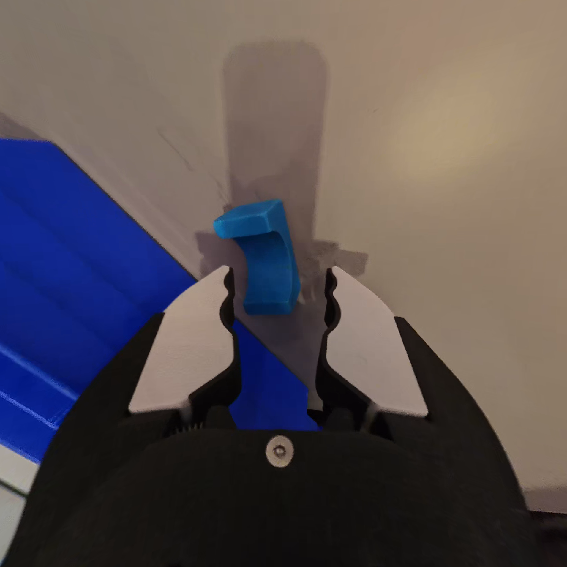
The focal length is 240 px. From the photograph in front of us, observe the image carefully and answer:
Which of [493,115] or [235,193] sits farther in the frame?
[235,193]

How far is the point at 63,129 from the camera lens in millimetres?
147

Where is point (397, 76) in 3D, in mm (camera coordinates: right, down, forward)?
(46, -84, 98)

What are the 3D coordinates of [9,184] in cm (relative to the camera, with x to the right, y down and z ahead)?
(-13.6, -4.9, 11.8)

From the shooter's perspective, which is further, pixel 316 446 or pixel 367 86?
pixel 367 86

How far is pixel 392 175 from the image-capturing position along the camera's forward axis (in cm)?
11.6

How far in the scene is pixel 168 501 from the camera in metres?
0.042

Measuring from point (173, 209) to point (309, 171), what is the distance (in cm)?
9.3

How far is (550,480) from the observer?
0.664ft

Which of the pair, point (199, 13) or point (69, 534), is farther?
point (199, 13)

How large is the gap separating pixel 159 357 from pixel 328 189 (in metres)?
0.109

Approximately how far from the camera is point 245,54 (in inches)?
4.18

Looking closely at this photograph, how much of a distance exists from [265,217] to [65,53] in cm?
13.8

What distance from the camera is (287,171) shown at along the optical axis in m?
0.128

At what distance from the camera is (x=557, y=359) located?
0.144m

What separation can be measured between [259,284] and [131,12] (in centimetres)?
14.2

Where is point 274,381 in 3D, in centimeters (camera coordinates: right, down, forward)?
(-0.7, 7.8, 18.9)

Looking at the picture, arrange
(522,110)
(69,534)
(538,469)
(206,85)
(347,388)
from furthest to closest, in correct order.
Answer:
(538,469) → (206,85) → (522,110) → (347,388) → (69,534)

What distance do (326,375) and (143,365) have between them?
5.5 centimetres

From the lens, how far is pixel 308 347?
194mm

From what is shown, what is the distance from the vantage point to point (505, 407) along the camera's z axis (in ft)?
0.568

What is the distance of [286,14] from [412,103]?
0.062 m

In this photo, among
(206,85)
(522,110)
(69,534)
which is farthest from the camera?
(206,85)
